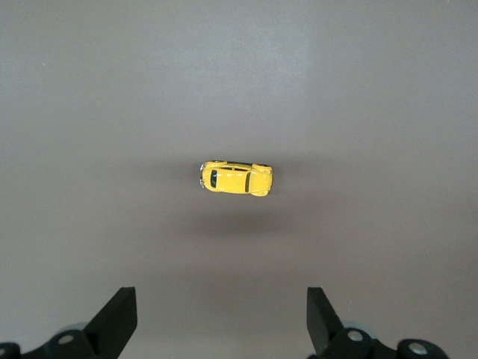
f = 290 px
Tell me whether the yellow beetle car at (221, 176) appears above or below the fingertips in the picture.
Above
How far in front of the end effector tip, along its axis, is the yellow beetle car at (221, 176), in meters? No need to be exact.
0.26 meters
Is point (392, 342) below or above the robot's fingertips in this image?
Below
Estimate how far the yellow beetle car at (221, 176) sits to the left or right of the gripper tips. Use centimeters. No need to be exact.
Left by 2 centimeters
